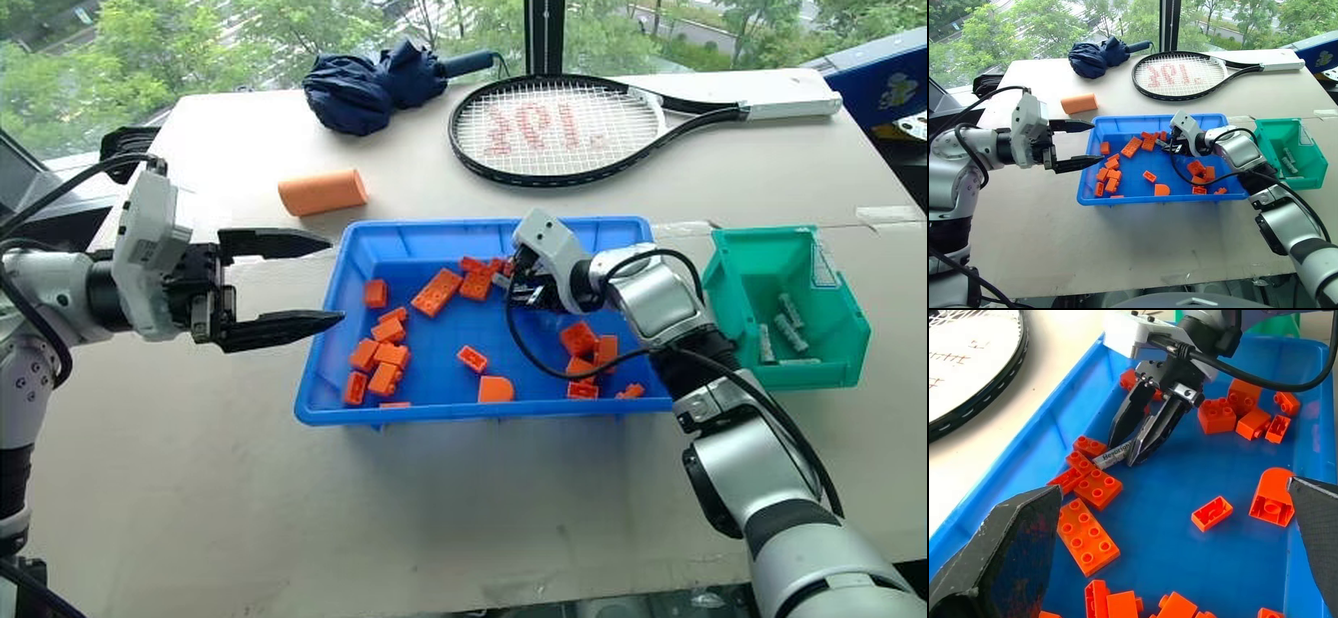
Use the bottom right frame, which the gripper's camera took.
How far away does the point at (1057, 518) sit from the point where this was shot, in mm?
Around 96 mm
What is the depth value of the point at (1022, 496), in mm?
Around 83 mm
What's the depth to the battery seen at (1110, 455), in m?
Around 0.291 m
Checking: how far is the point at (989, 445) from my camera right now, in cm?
Around 32.9 cm
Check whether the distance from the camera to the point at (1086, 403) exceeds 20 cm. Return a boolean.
True
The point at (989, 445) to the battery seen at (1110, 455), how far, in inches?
Around 5.1 in
